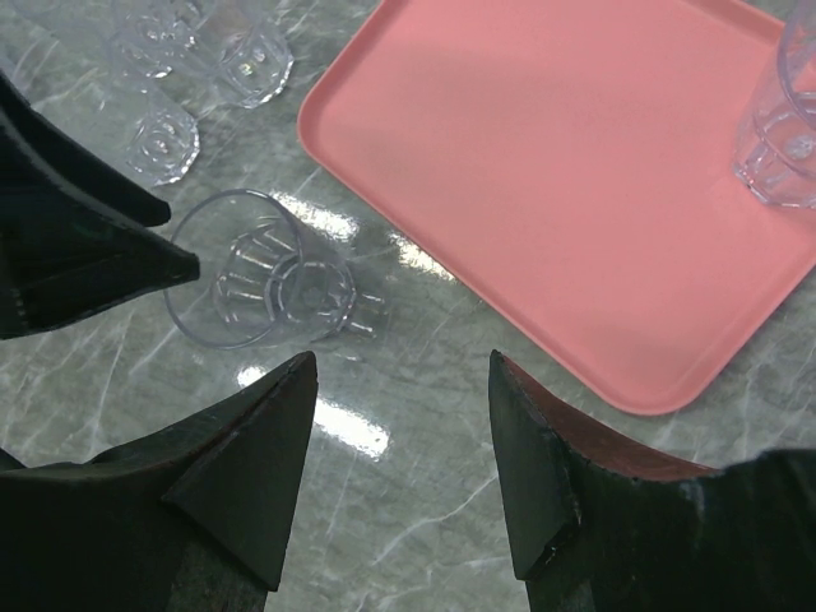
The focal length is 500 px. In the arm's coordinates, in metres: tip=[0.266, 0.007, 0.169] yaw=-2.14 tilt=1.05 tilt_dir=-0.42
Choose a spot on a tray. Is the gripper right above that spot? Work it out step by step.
Tray: pixel (574, 179)
Where the gripper would land: (483, 374)
Error right in the image ≈ 0.058 m
Error up in the image ≈ 0.115 m
Image right, in the arm's axes = (cos(yaw), sin(yaw)) = (cos(-2.14), sin(-2.14)) = (-0.539, -0.842)
Image up, in the arm's axes = (-sin(yaw), cos(yaw)) = (0.842, -0.539)
Move = error right · image right + error up · image up = 0.058 · (-0.539, -0.842) + 0.115 · (0.842, -0.539) = (0.066, -0.111) m
Goal = tip + move = (0.266, 0.007) + (0.066, -0.111) = (0.332, -0.104) m
Distance to move = √(0.066² + (-0.111)²) = 0.129 m
Lined up (within 0.02 m)? 0.129 ≥ 0.02, so no
